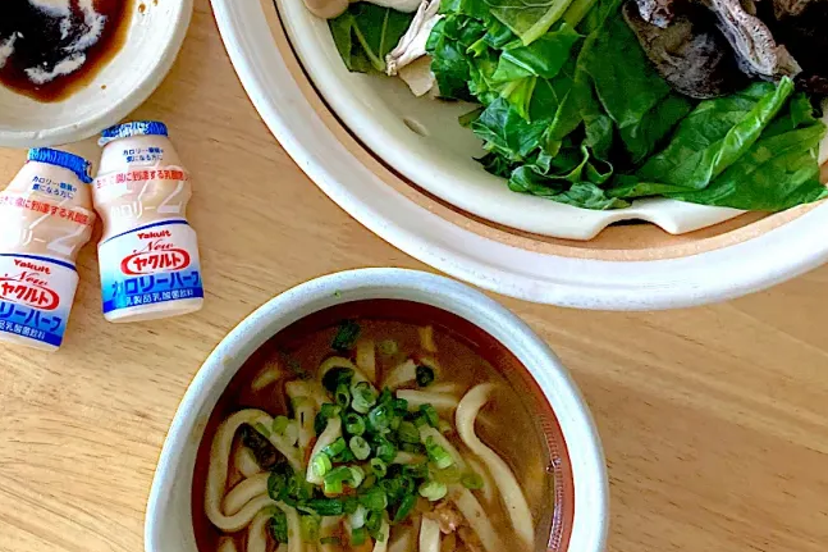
I'm wondering how far the leafy green vegetable at (605, 99) is from the point at (492, 496). Roughly is fine. Reply in plain English.

The leafy green vegetable at (605, 99) lies at a distance from the point at (492, 496) of about 6 inches.

I'm wondering how far the point at (772, 185) is from the point at (13, 478). Roughly is fine. Reply in plain English.

The point at (772, 185) lies at a distance from the point at (13, 478) of about 12 inches.

What distance separates the leafy green vegetable at (605, 99) from the camera? Roughly is fine. Reply in plain English.

The leafy green vegetable at (605, 99) has a depth from the camera of 23 inches.

Which is closer to where the photo was taken from, the point at (13, 478) or the point at (772, 185)? Reply in plain English.

In this photo, of the point at (13, 478) and the point at (772, 185), the one closer to the camera is the point at (772, 185).

Looking at this photo, what's the depth of the point at (686, 327)? Roughly is fine. Reply in plain English.

The camera's distance to the point at (686, 327) comes out to 25 inches.

What's the camera depth reading for the point at (492, 496)? Roughly is fine. Reply in plain English.

The point at (492, 496) is at a depth of 24 inches.

